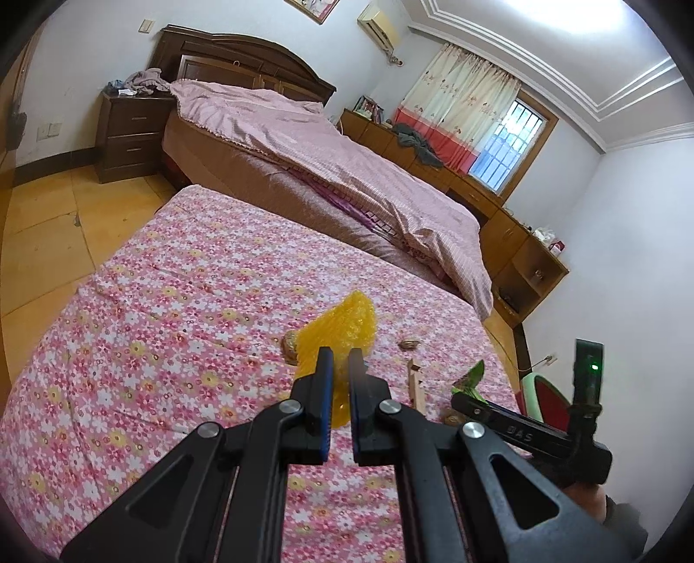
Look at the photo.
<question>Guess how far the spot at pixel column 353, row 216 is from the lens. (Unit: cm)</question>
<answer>87.7</answer>
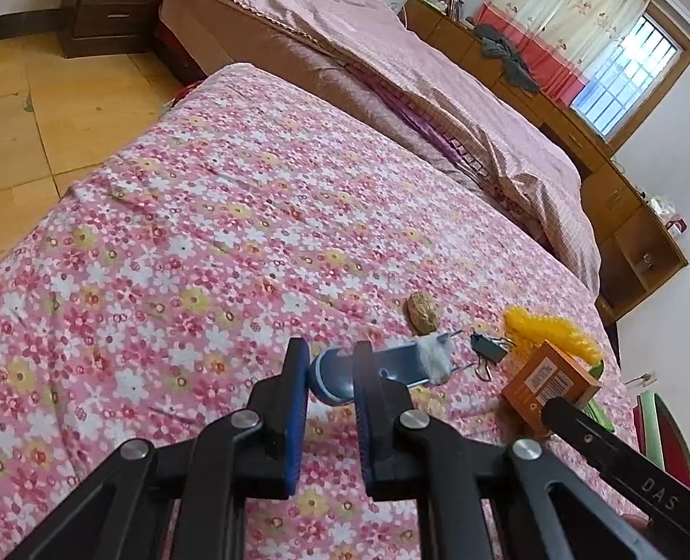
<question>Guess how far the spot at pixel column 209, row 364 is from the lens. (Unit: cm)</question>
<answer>13.8</answer>
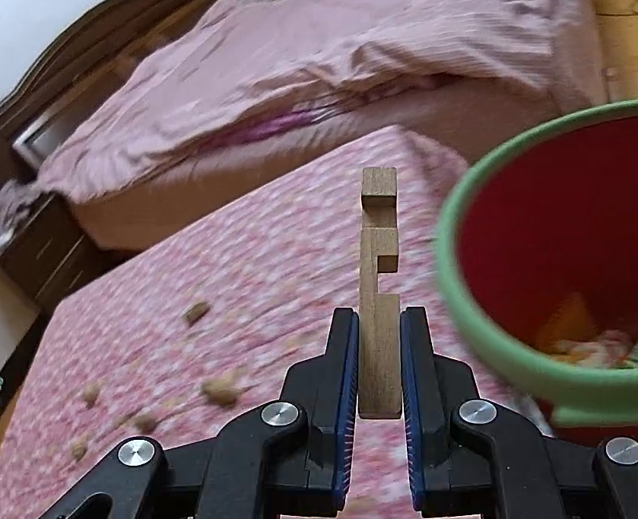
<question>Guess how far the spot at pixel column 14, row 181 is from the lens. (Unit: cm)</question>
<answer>184.1</answer>
